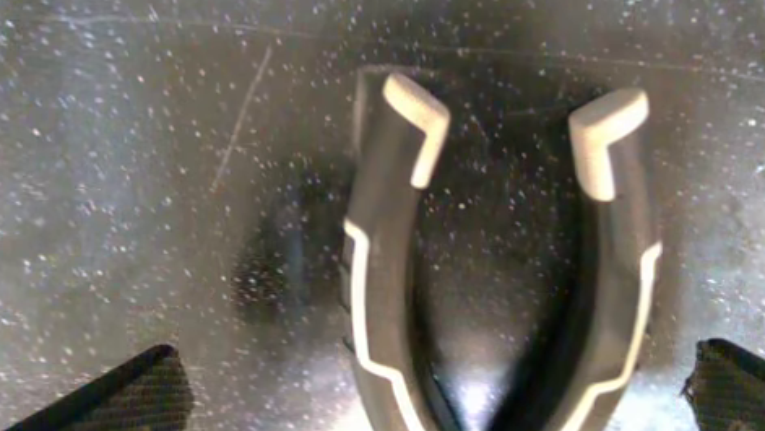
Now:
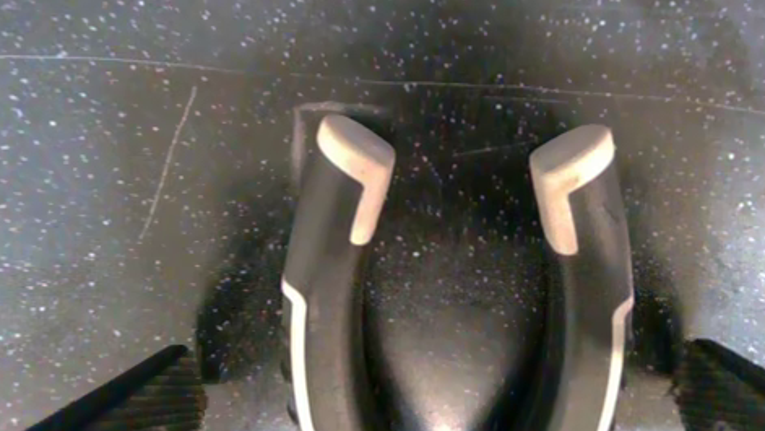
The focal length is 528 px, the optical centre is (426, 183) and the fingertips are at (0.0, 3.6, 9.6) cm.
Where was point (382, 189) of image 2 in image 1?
[441, 138]
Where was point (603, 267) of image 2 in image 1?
[635, 213]
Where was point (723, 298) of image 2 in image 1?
[740, 254]
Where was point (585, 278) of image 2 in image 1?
[619, 222]
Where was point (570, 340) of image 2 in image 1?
[603, 279]
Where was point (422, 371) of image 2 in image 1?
[463, 316]
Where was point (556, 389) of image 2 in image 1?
[588, 326]
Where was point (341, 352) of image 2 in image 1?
[398, 286]
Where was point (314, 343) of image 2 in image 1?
[374, 277]
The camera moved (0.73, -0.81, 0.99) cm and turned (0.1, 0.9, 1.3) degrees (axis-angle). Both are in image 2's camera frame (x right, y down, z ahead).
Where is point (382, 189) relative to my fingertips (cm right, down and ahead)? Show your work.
In image 1: (441, 138)
Lens distortion: small
Without the rotation = (441, 138) rotated by (-0.1, -0.9, -1.3) degrees = (432, 139)
Shift in x = 432 − 382 = 50 px
Pixels from centre = 432 − 426 = 6 px
Depth = (focal length × move right − pixels from centre × move ahead) / shift = (528 × 0.73 − 6 × 0.99) / 50 = (385.44 − 5.94) / 50 = 379.5 / 50 = 7.6 cm
Right of the camera = (x − centre x) × depth / focal length = (382 − 426) × 7.6 / 528 = -0.6 cm
Down from the camera = (y − centre y) × depth / focal length = (189 − 183) × 7.6 / 528 = 0.1 cm
Offset = (right, down, depth) − fingertips = (-0.6, 0.1, 7.6) − (0.0, 3.6, 9.6) = (-0.6, -3.5, -2.0) cm
Between the fingers? no
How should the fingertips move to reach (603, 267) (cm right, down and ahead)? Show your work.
In image 1: (635, 213)
Lens distortion: small
Without the rotation = (635, 213) rotated by (-0.1, -0.9, -1.3) degrees = (626, 209)
Shift in y = 209 − 267 = -58 px
Pixels from centre = 209 − 183 = 26 px
Depth = (focal length × move down − pixels from centre × move ahead) / shift = (528 × (-0.81) − 26 × 0.99) / (-58) = (-427.68 − 25.74) / (-58) = -453.42 / (-58) = 7.8 cm
Right of the camera = (x − centre x) × depth / focal length = (603 − 426) × 7.8 / 528 = 2.6 cm
Down from the camera = (y − centre y) × depth / focal length = (267 − 183) × 7.8 / 528 = 1.2 cm
Offset = (right, down, depth) − fingertips = (2.6, 1.2, 7.8) − (0.0, 3.6, 9.6) = (2.6, -2.4, -1.8) cm
Between the fingers? no
